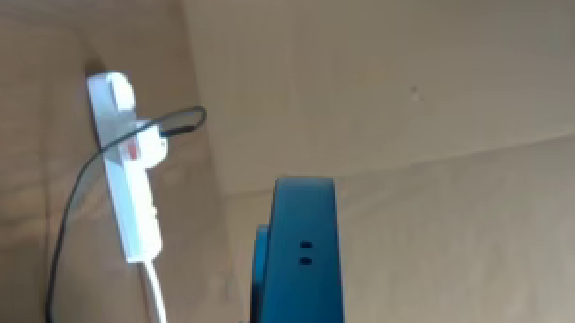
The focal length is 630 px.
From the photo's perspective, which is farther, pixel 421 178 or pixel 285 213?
pixel 421 178

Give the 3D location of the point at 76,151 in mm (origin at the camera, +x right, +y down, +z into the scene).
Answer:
(-207, -10, 618)

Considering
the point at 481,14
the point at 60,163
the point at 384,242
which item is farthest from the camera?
the point at 384,242

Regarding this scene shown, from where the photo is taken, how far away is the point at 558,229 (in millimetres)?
997

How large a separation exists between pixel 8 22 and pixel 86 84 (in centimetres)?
13.5

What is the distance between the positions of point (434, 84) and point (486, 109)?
0.092m

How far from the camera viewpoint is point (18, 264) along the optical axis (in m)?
0.492

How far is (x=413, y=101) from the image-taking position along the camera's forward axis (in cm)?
102.5

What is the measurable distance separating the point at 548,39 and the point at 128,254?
70.9cm

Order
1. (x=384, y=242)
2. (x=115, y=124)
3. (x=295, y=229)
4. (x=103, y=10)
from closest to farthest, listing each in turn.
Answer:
(x=295, y=229) < (x=115, y=124) < (x=103, y=10) < (x=384, y=242)

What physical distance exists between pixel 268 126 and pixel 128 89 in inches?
16.05

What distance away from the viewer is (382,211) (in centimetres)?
105.1

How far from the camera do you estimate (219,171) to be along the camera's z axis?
109.9cm

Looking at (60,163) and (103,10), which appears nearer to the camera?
(60,163)

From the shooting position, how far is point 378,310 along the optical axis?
41.96 inches

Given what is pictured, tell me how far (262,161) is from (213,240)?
6.38 inches

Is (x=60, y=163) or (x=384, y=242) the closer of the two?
(x=60, y=163)

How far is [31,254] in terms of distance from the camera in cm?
51.2

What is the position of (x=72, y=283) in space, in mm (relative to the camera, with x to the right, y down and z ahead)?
(-193, 109, 566)

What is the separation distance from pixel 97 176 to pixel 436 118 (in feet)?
1.901

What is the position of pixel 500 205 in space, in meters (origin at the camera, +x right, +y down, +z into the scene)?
(0.343, 0.072, 1.012)

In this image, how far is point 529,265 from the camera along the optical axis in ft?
3.316

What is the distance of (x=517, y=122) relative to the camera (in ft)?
3.264
